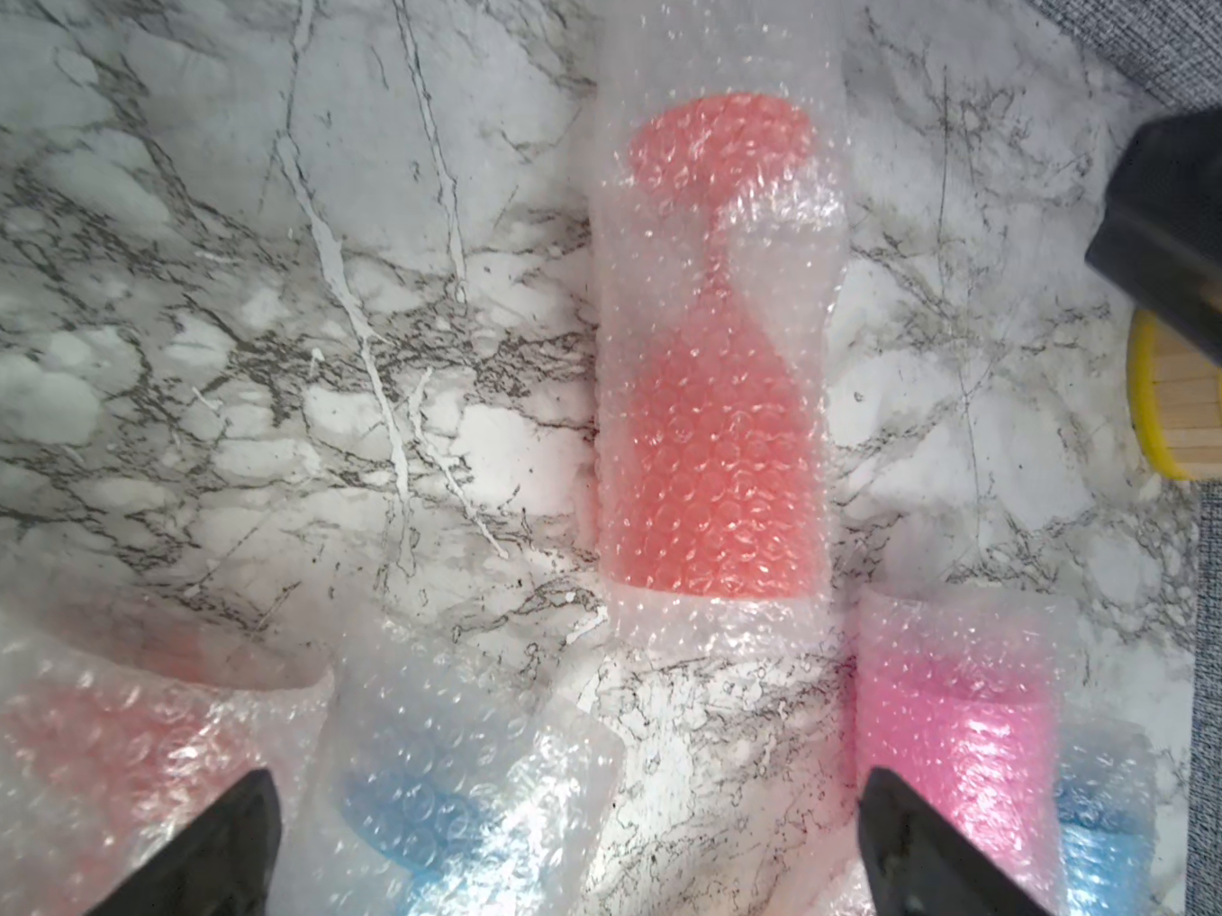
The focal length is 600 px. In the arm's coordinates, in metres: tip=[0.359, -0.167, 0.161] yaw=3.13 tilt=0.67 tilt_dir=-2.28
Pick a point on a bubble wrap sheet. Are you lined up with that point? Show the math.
Bubble wrap sheet: pixel (960, 655)
Spot straight below the gripper: (382, 613)
Error right in the picture ≈ 0.247 m
Error up in the picture ≈ -0.030 m
Picture right, in the arm's axes = (cos(yaw), sin(yaw)) = (cos(3.13), sin(3.13)) = (-1.000, 0.012)
Picture up, in the arm's axes = (-sin(yaw), cos(yaw)) = (-0.012, -1.000)
Move = error right × picture right + error up × picture up = 0.247 × (-1.000, 0.012) + (-0.030) × (-0.012, -1.000) = (-0.247, 0.033) m
Goal = tip + move = (0.359, -0.167) + (-0.247, 0.033) = (0.112, -0.134) m
Length of the move = √((-0.247)² + 0.033²) = 0.249 m
Lined up (within 0.02 m)? 0.249 ≥ 0.02, so no
